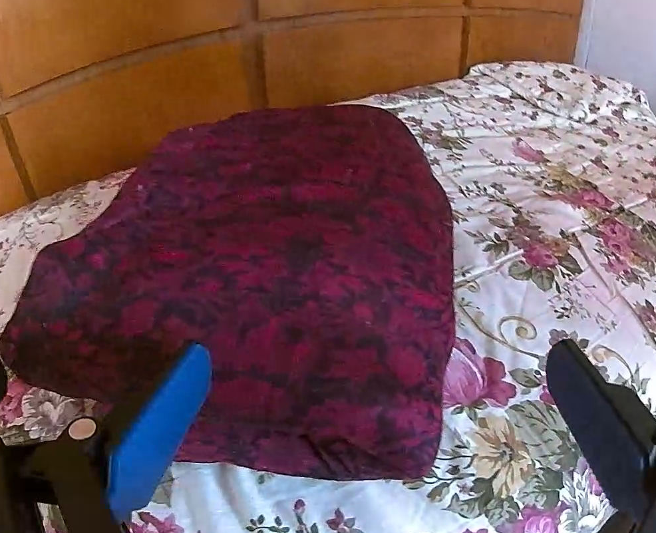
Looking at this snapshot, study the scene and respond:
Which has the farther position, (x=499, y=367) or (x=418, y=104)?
(x=418, y=104)

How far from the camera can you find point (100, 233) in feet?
0.592

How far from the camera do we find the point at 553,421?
213mm

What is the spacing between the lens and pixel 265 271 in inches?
6.31

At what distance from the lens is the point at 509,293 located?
0.295 meters

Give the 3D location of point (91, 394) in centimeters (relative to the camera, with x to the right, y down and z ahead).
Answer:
(-9.7, 5.4, 14.1)

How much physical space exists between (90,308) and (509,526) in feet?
0.767

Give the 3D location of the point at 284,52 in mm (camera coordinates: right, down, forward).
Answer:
(-71, -311, 540)

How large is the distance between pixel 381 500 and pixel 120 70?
56.1cm

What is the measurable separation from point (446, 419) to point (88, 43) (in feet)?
1.886

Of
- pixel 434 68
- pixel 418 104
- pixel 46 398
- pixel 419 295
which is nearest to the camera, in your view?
pixel 419 295

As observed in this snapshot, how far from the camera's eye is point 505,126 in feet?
1.704

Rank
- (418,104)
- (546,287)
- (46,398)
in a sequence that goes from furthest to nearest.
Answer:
(418,104) > (546,287) > (46,398)

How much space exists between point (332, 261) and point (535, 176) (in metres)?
0.373

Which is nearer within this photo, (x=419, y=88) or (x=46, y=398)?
(x=46, y=398)

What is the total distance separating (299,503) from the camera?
0.631 feet

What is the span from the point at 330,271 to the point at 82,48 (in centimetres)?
50.2

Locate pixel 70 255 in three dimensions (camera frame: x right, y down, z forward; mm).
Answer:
(-120, -2, 162)

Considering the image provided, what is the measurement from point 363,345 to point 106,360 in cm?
10.1

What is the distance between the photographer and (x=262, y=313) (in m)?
0.151

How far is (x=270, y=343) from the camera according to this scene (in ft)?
0.477

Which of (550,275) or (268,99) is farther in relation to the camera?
(268,99)

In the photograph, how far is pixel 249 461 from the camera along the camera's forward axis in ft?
0.605
